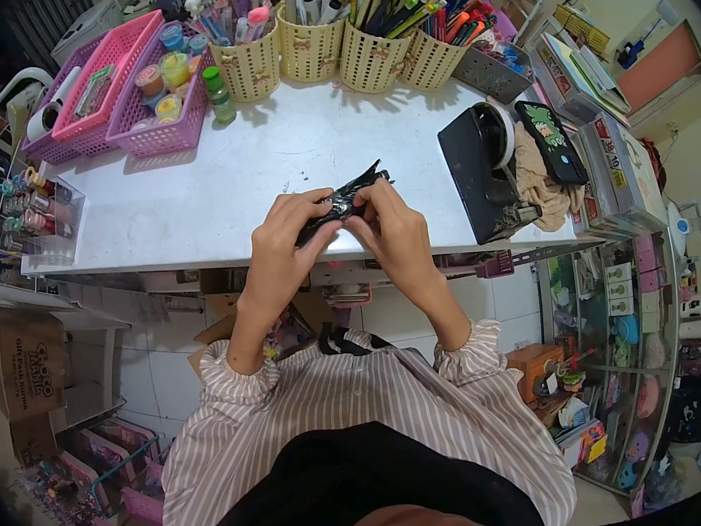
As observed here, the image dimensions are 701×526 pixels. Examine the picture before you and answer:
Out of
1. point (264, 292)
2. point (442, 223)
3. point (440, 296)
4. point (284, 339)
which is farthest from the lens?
point (284, 339)

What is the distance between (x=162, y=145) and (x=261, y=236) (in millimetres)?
198

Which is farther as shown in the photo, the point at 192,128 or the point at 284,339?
the point at 284,339

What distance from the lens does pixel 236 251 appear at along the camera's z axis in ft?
0.914

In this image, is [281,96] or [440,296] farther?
[281,96]

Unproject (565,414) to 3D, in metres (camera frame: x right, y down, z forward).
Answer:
(1.074, 0.770, 0.914)

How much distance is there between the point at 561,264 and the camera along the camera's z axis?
4.235 feet

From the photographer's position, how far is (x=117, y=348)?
102.3 cm

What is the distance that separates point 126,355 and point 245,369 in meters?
1.375

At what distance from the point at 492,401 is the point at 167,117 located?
1.674 feet

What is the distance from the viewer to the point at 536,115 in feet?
1.075

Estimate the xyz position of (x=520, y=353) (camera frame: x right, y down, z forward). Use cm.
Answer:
(99.6, 53.6, 134.6)

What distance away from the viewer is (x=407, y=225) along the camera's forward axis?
24.6 centimetres

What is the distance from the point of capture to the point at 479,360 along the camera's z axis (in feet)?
0.992

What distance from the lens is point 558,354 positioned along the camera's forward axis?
1.259 meters

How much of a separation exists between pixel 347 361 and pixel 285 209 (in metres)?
0.314

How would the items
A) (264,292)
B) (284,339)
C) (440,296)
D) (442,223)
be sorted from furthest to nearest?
(284,339) → (442,223) → (440,296) → (264,292)

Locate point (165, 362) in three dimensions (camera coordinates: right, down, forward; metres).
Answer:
(-0.956, 0.524, 1.144)

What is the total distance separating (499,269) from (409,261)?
2.346 ft

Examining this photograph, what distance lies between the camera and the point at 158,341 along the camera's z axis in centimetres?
113.0

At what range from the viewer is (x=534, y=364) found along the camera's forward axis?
1.194 meters

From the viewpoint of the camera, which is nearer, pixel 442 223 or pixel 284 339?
pixel 442 223

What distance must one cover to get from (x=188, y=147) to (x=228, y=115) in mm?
63
